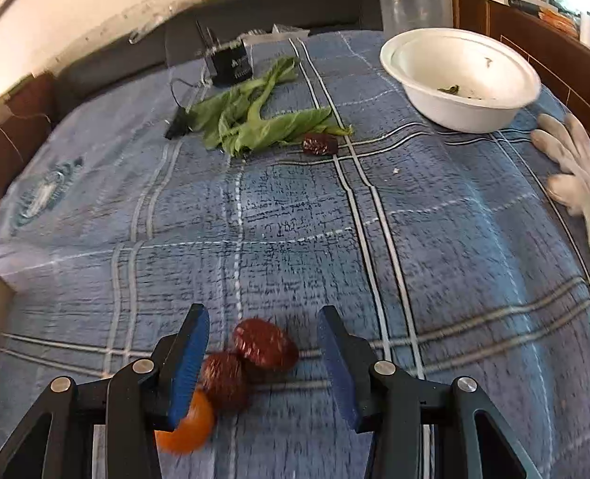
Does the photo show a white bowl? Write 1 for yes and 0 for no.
1
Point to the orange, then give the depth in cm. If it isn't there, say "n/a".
column 191, row 427, 9.4 cm
